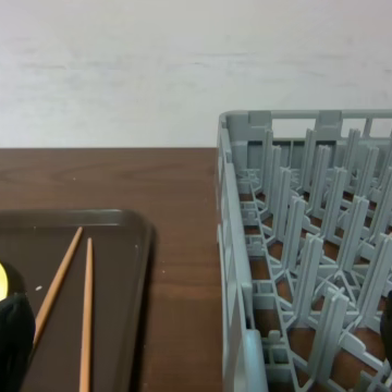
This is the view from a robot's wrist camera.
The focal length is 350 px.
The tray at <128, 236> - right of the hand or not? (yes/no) no
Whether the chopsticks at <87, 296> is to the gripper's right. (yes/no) no
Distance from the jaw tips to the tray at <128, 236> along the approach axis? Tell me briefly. 27.0cm forward.
